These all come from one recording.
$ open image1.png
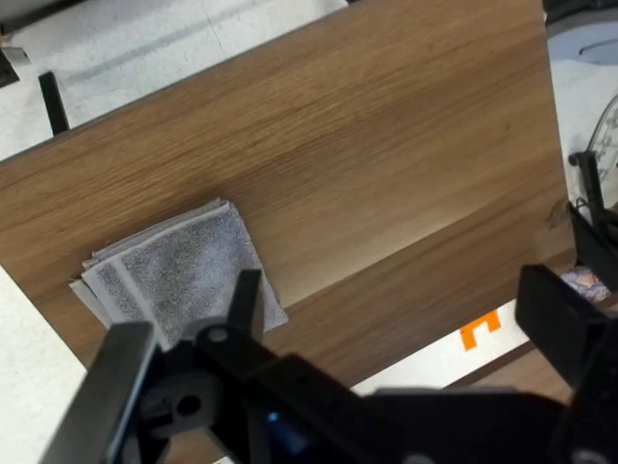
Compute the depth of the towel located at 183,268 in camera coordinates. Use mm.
487 mm
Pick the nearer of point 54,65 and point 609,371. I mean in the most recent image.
Point 609,371
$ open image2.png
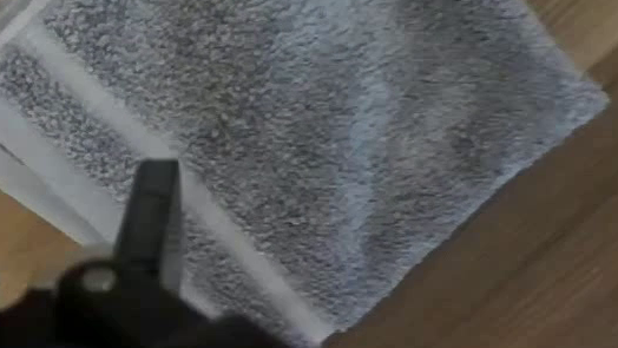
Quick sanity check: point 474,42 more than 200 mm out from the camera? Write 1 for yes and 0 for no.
1
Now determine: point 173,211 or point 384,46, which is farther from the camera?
Point 384,46
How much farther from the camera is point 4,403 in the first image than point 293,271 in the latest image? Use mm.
924 mm
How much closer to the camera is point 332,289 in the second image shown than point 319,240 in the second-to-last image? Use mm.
223 mm
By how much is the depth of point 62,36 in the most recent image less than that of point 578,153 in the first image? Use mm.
1382 mm
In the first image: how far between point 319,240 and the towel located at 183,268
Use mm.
155 mm
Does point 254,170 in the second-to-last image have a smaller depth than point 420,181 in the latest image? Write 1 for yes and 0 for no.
0
